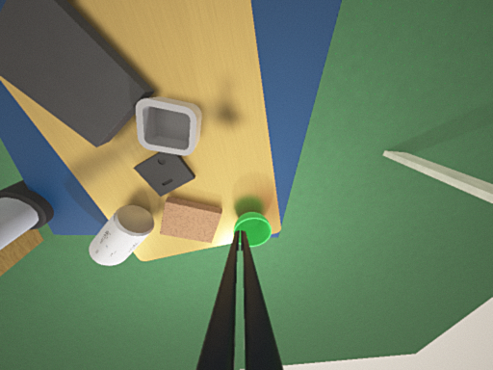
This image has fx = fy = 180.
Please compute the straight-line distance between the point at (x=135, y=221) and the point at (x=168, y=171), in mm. 115
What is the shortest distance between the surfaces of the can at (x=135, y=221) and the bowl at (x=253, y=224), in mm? 163
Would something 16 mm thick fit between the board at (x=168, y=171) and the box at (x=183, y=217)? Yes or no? no
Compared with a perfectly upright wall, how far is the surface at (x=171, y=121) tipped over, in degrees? 90
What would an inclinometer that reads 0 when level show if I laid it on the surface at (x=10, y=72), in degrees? 0
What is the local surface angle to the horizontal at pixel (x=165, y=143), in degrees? 88
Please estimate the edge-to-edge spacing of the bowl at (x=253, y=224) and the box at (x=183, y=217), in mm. 34
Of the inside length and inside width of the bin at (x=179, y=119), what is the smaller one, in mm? 53
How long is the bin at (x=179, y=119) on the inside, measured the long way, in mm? 63
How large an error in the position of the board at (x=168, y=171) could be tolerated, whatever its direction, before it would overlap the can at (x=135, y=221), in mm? 54
